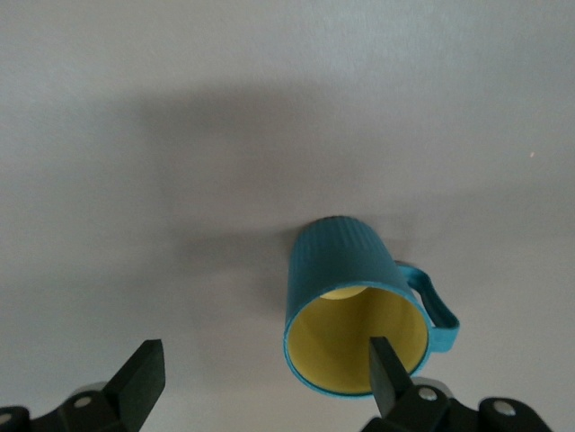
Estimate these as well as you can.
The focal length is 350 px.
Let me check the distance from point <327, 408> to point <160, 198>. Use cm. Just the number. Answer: 25.3
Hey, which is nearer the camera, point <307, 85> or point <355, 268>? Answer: point <355, 268>
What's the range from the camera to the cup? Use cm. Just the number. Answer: 27.2
